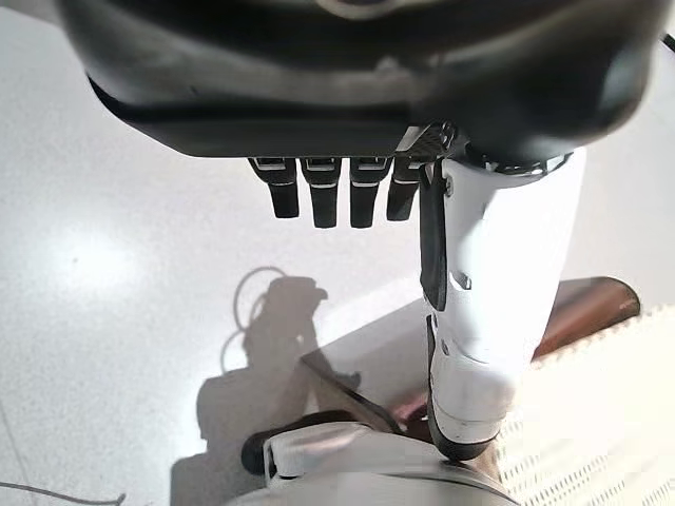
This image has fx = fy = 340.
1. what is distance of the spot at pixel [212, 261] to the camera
Around 53.6 centimetres
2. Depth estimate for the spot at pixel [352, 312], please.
Around 56.7 centimetres
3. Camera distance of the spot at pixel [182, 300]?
Around 51.6 centimetres
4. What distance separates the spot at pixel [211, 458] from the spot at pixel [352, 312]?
Around 28.6 centimetres
